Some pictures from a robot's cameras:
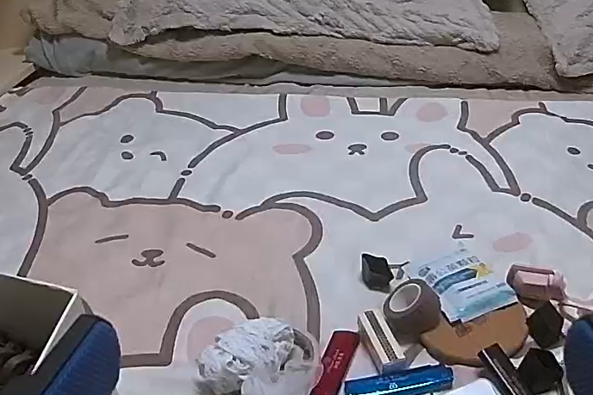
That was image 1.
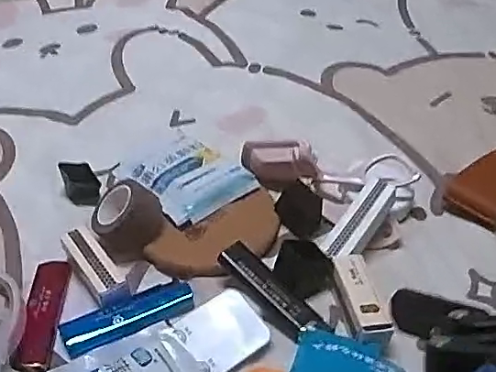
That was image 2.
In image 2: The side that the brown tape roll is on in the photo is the left.
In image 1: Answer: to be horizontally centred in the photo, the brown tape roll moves left.
